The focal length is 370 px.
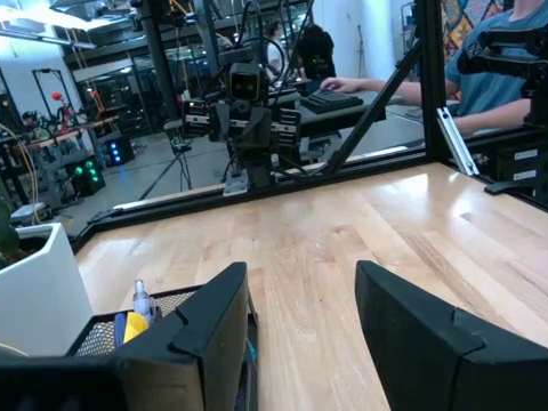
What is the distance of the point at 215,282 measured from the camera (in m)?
0.089

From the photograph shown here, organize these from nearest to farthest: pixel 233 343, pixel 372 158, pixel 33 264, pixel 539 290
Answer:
pixel 233 343 < pixel 33 264 < pixel 539 290 < pixel 372 158

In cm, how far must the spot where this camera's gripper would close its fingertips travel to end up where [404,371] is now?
4.1

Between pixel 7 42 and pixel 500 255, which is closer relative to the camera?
pixel 500 255

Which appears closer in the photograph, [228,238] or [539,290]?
[539,290]

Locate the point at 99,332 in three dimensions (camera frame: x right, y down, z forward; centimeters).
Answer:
(-12.3, 9.0, 25.4)

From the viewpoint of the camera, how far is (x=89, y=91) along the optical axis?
4683 millimetres

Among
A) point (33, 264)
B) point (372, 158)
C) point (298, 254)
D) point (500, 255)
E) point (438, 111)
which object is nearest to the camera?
point (33, 264)

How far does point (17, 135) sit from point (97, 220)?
14.508 feet

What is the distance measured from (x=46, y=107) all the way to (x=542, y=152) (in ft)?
16.823

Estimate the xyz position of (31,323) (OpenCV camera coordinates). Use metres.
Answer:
(-0.207, 0.101, 0.306)

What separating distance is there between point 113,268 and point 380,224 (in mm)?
422

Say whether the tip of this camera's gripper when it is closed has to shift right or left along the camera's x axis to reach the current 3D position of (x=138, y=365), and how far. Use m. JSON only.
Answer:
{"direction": "left", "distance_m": 0.021}

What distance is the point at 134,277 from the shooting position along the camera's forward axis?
1.780 ft

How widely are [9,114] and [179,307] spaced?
535.2 cm

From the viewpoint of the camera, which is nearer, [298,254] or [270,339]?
[270,339]

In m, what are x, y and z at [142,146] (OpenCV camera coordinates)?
(-1.908, -0.846, 5.285)

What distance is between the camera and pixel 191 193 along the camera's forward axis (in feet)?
2.803

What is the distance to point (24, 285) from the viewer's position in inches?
11.67

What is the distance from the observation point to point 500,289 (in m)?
0.363

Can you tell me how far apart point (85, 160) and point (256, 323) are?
4.783 metres

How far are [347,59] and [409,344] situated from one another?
206.13 inches

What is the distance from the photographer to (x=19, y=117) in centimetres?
432.8

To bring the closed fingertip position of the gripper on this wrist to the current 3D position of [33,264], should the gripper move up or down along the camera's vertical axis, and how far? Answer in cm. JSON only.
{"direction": "down", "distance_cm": 2.9}

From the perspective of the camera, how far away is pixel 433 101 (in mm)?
721

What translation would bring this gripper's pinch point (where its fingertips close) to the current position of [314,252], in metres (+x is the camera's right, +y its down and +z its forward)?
(0.048, 0.045, 0.397)

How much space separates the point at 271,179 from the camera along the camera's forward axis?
78.0 cm
